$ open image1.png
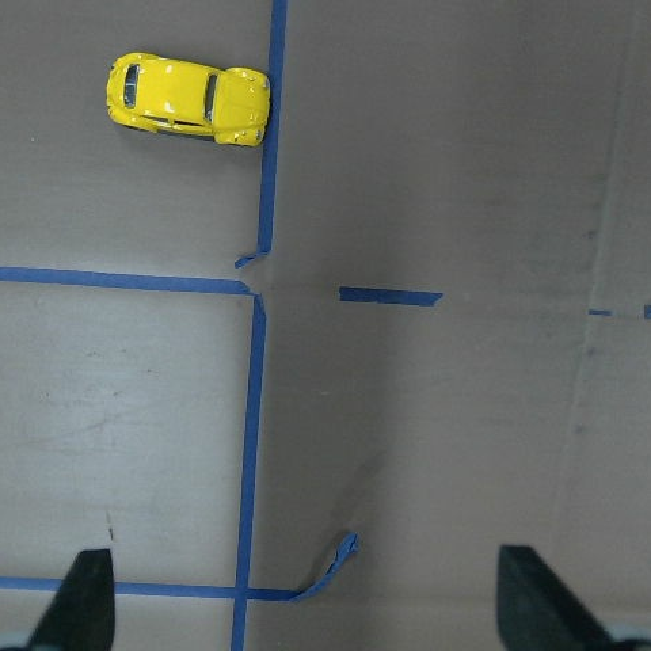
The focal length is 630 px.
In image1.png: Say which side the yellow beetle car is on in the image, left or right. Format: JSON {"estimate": "left"}
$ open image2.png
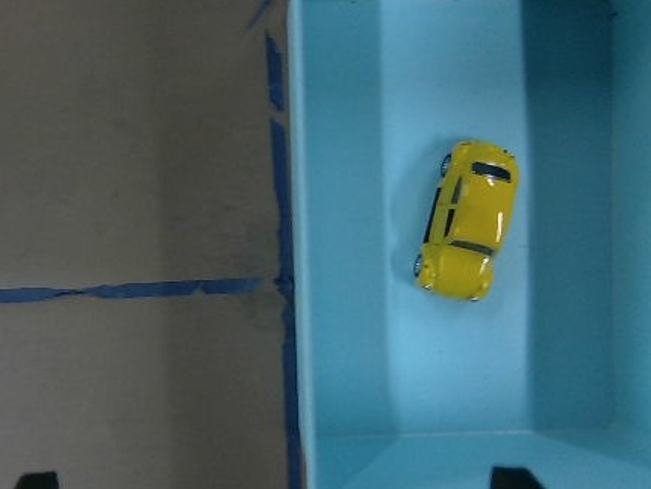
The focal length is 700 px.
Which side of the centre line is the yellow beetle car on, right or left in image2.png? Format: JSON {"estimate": "right"}
